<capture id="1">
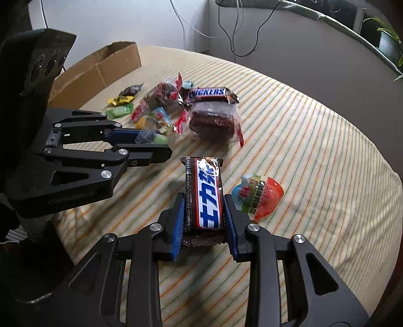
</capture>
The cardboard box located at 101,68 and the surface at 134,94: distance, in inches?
4

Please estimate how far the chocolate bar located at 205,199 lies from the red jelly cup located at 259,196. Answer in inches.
2

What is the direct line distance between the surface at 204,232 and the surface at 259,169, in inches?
3

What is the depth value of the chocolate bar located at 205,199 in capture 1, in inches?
4

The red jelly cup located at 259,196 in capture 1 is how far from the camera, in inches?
5

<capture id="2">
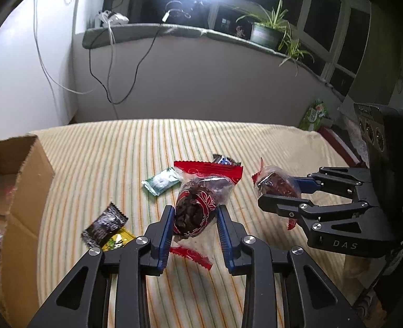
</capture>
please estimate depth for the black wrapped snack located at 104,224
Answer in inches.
5

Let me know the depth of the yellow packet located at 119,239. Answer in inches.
5

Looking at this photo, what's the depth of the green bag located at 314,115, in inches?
30

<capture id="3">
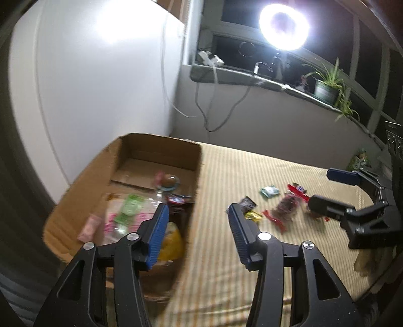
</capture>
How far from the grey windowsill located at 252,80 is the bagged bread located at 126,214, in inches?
26

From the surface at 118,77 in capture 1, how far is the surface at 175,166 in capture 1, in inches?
11

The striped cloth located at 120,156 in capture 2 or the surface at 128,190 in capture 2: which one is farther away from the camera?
striped cloth located at 120,156 in capture 2

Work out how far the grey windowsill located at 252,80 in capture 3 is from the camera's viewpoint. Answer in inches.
22

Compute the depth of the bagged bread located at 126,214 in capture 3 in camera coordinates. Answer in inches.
6

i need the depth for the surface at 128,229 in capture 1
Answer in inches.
5

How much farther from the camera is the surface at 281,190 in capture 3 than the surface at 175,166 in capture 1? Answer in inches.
6

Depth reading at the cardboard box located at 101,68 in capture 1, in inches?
9

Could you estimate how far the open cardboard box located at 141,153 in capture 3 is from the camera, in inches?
12

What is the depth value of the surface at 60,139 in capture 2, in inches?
8

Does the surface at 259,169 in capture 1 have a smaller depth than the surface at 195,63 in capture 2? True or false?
True.

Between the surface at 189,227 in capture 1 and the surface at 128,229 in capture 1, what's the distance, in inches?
3

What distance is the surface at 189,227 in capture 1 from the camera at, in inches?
4

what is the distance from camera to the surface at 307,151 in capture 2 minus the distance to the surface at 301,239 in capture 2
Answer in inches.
6

